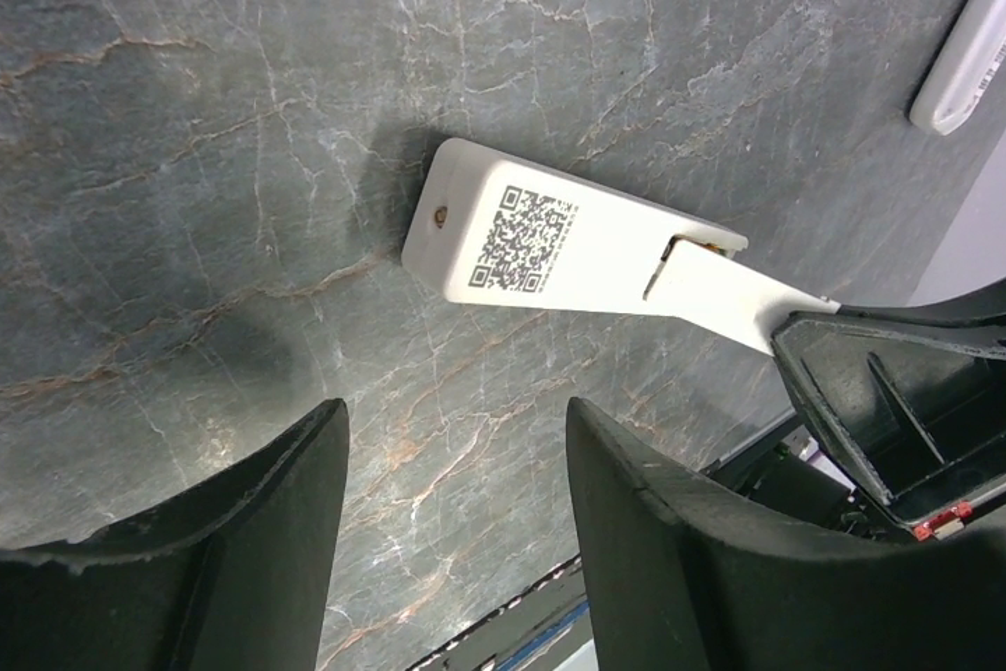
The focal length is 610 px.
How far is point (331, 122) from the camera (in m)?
0.124
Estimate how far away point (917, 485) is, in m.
0.211
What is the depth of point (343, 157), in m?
0.130
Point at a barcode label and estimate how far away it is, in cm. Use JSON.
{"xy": [534, 217], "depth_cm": 14.5}
